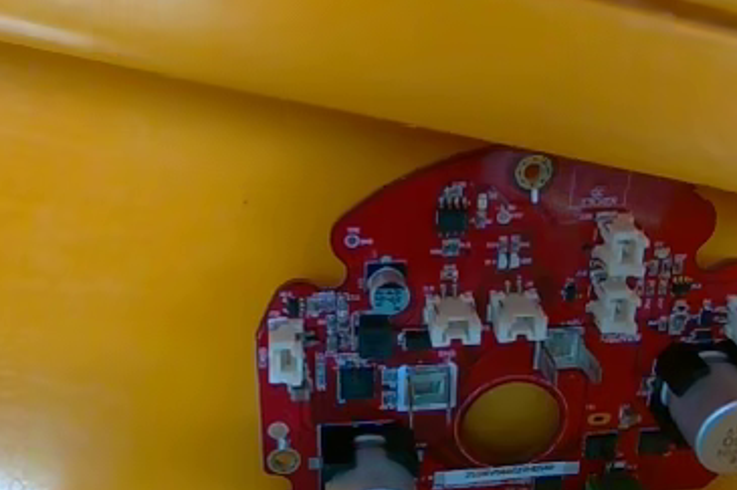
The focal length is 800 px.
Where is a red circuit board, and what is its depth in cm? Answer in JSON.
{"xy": [483, 222], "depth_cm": 13.2}
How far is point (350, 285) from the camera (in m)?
0.132
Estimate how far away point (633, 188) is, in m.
0.133
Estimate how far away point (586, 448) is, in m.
0.149
